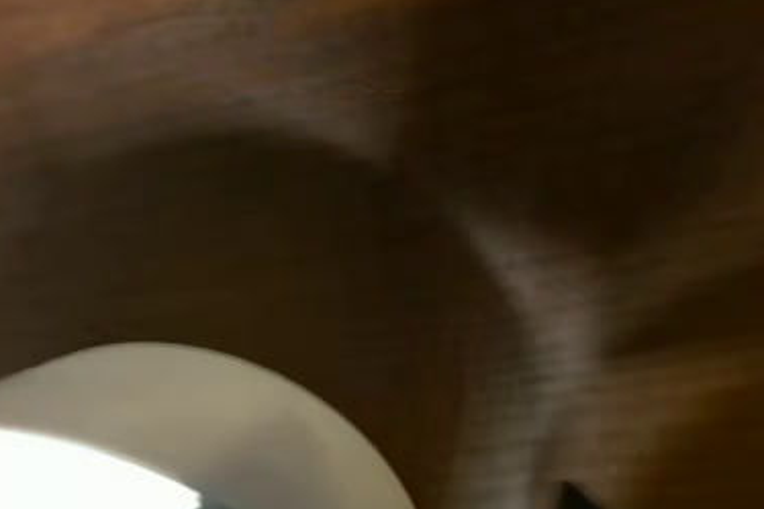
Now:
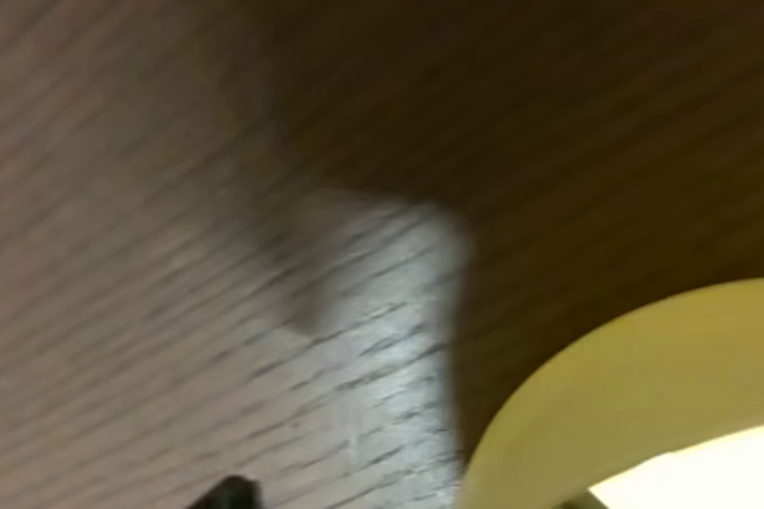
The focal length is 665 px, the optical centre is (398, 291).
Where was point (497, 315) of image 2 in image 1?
[701, 457]
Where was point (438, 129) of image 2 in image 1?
[736, 299]
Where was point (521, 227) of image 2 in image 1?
[760, 396]
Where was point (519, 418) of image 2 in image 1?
out of view
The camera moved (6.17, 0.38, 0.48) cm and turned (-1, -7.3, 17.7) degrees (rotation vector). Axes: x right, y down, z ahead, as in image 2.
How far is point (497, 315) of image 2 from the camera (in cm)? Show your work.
In image 1: (701, 457)
Lens distortion: small
Without the rotation = (701, 457) rotated by (1, 7.3, -17.7) degrees = (846, 336)
Disparity in x = 846 - 497 = 349 px
Pixels from centre = 846 - 398 = 448 px
Depth = (focal length * move right - pixels from centre * move ahead) / disparity = (665 * 6.17 - 448 * 0.48) / 349 = (4103.05 - 215.04) / 349 = 3888.01 / 349 = 11.1 cm
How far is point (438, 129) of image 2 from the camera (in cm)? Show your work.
In image 1: (736, 299)
Lens distortion: small
Without the rotation = (736, 299) rotated by (1, 7.3, -17.7) degrees = (833, 163)
Disparity in x = 833 - 438 = 395 px
Pixels from centre = 833 - 398 = 435 px
Depth = (focal length * move right - pixels from centre * move ahead) / disparity = (665 * 6.17 - 435 * 0.48) / 395 = (4103.05 - 208.8) / 395 = 3894.25 / 395 = 9.9 cm
